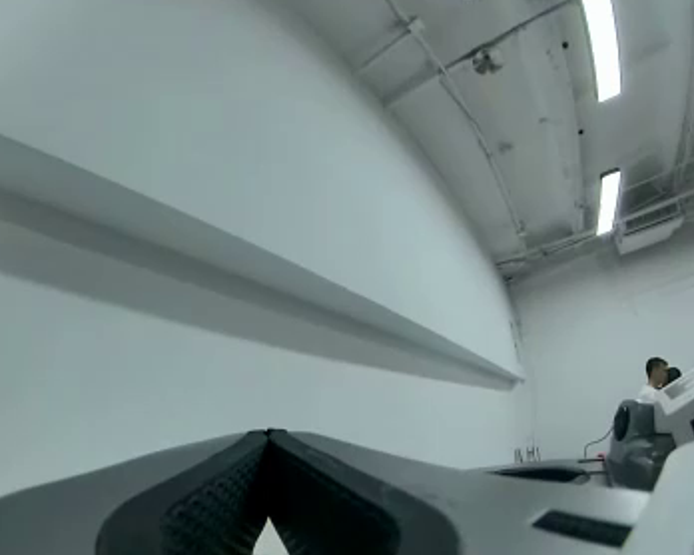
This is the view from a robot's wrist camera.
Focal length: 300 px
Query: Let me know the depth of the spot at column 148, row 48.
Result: Around 18.9 inches
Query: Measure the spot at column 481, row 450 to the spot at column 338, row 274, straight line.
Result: Around 85.7 inches
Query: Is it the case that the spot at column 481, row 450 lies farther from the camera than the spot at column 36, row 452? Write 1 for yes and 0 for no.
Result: 1
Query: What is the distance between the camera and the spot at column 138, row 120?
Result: Around 16.5 inches
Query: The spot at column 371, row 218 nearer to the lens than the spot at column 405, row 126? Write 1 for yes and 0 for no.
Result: 1
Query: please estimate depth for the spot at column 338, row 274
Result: Around 31.2 inches
